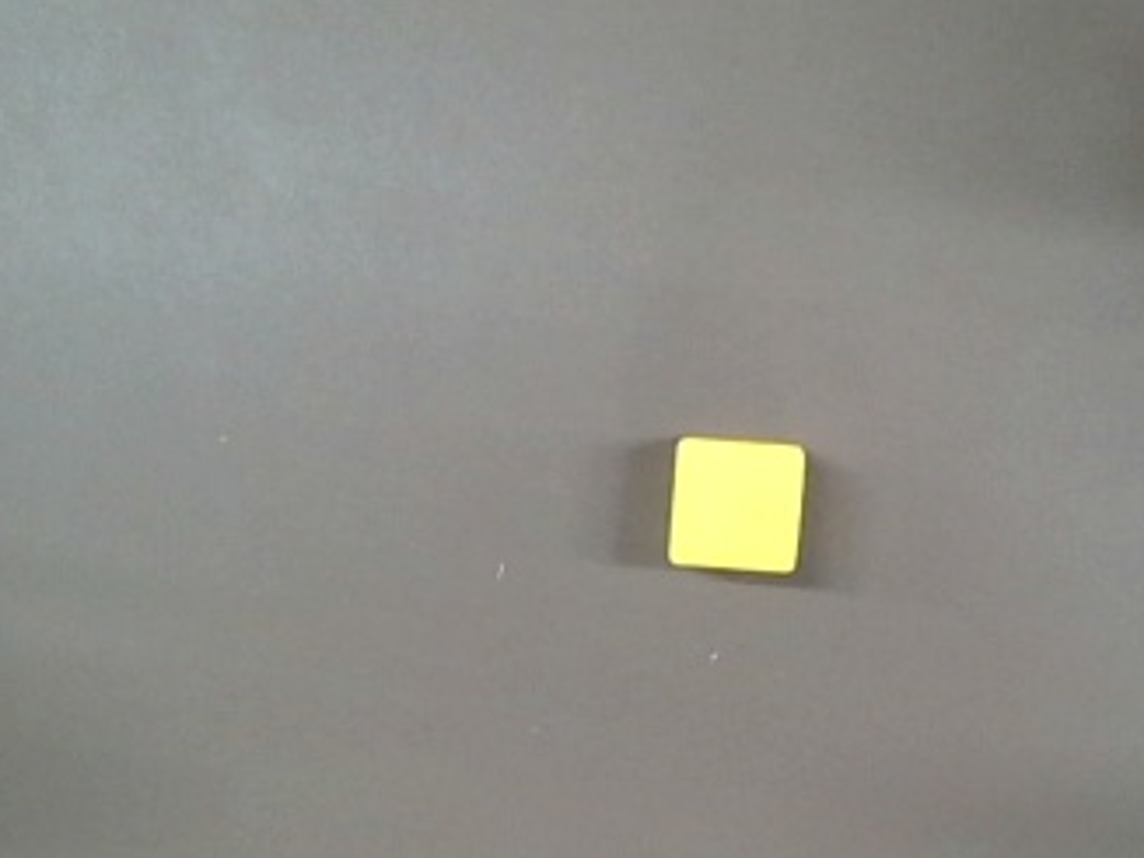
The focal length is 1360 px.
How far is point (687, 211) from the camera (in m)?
0.557
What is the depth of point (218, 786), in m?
0.595
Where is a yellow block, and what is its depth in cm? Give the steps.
Location: (736, 506)
Endpoints: (733, 567), (743, 441)
Size in the image = sqrt((743 - 733)^2 + (567 - 441)^2) = 126 px
Real size: about 4.9 cm
Depth = focal length * real size / size in the image = 1360 * 4.9 / 126 = 52.9 cm
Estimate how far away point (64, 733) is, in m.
0.595
